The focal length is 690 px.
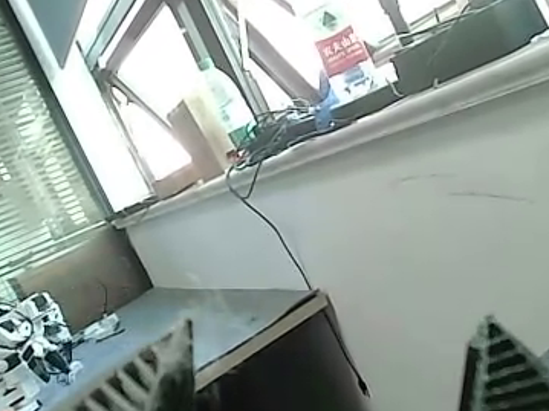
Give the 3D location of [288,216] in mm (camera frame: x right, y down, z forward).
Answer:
(28, 22, 1381)

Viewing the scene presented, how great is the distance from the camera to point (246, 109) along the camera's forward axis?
1568mm

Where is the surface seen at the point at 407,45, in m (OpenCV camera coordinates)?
(0.195, -0.235, 1.020)

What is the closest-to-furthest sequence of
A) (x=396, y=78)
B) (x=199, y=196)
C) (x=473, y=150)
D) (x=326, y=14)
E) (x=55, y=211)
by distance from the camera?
(x=473, y=150) → (x=396, y=78) → (x=326, y=14) → (x=199, y=196) → (x=55, y=211)

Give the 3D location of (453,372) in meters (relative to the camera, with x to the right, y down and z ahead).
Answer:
(0.281, 0.262, 1.085)

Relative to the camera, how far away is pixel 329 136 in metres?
1.145

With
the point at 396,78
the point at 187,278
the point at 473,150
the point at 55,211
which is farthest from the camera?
the point at 55,211

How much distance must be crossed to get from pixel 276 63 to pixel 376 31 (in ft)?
1.107

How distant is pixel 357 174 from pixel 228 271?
0.723 meters

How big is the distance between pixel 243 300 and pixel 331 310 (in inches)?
14.33

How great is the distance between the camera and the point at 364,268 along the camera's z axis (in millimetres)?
1201

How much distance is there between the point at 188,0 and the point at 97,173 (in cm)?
98.3

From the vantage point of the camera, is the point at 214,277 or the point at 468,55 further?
the point at 214,277

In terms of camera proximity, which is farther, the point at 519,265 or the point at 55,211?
the point at 55,211

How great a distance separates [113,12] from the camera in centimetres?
200.9

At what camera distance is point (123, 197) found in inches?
95.59

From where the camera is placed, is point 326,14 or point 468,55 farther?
point 326,14

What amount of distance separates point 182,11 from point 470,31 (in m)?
0.909

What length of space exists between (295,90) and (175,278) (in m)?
0.989

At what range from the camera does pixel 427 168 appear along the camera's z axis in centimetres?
96.0

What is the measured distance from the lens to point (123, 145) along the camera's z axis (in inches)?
95.54

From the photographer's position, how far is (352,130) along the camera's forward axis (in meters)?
1.071

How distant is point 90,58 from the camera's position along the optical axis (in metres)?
2.327
